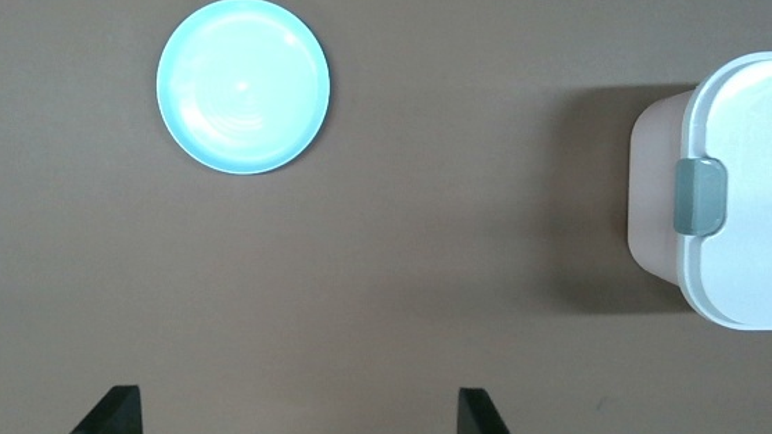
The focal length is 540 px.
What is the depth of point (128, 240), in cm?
60.8
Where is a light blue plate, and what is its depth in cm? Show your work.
Pixel: (243, 70)
Edges: (157, 86), (329, 86)
Size in pixels = 329 − 157 = 172 px
Actual size ≈ 18.5 cm
Depth = focal length × actual size ÷ size in pixels = 540 × 18.5 ÷ 172 = 58.1 cm
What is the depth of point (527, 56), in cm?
58.8
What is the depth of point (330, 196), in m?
0.603
